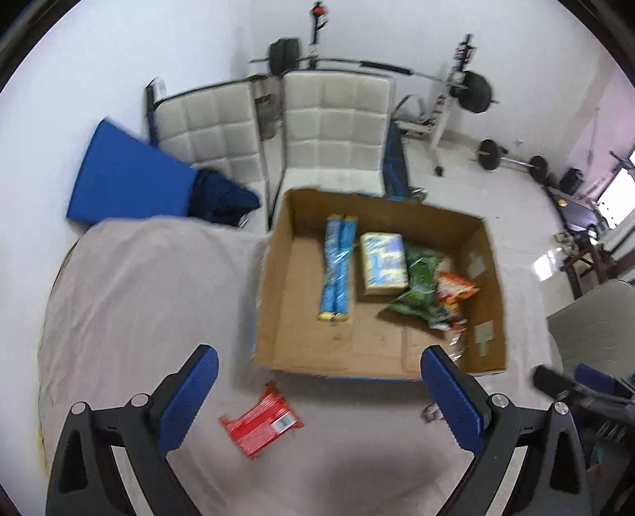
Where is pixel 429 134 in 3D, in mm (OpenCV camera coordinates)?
(920, -1031, 1768)

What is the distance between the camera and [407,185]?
1.372 metres

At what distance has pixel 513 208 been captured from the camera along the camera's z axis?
5.160ft

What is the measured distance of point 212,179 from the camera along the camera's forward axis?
32.70 inches

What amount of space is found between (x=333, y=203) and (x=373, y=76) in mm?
655

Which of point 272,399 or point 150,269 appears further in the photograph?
point 150,269

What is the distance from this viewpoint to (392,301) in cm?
37.2

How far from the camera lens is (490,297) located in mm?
320

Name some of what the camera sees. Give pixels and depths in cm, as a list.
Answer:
- green bag [420, 290]: 36.2 cm
- blue tube pack [342, 269]: 40.3 cm
- open cardboard box [275, 298]: 36.0 cm
- pale tissue pack [385, 261]: 38.5 cm
- red packet [261, 422]: 29.3 cm
- orange bag [455, 292]: 35.2 cm

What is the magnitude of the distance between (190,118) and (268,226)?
0.500 m

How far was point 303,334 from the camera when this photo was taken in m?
0.371

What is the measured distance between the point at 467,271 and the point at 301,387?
0.342 meters

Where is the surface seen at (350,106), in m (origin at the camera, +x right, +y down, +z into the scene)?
(0.117, -0.546, 0.792)

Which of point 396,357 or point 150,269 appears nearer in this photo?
point 396,357

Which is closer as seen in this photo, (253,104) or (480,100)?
(253,104)

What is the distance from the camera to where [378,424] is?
30.8 centimetres

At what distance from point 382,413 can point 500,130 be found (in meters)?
2.542

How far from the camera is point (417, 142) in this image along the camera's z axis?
6.094ft
